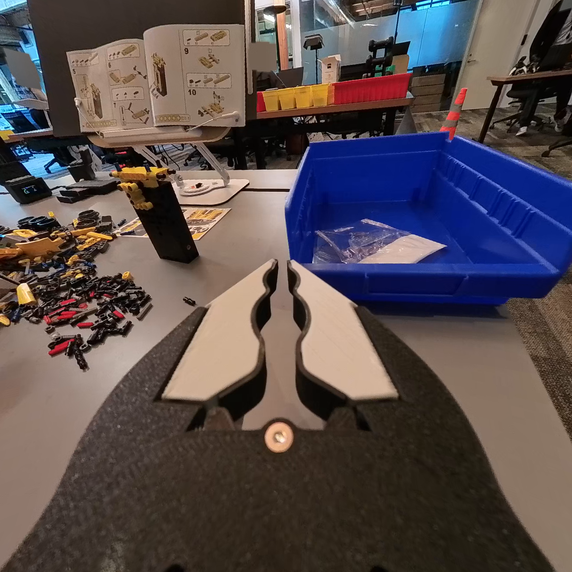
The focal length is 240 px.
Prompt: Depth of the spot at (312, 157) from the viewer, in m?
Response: 0.404 m

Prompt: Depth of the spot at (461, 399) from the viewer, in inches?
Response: 6.6 in

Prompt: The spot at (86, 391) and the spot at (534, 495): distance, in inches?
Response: 12.0 in

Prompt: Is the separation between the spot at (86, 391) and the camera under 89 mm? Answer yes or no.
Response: no

